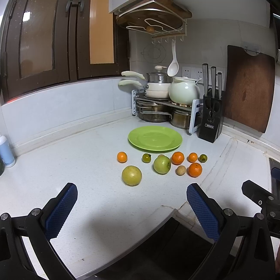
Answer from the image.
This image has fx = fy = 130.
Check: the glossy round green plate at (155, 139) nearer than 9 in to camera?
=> No
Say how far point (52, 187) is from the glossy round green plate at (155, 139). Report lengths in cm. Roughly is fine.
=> Approximately 42 cm.
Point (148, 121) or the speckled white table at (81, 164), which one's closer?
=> The speckled white table at (81, 164) is closer.
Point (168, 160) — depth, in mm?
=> Somewhere near 356 mm.
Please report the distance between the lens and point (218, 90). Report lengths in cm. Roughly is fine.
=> Maybe 43 cm.
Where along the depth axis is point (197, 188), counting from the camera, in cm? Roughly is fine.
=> About 9 cm.
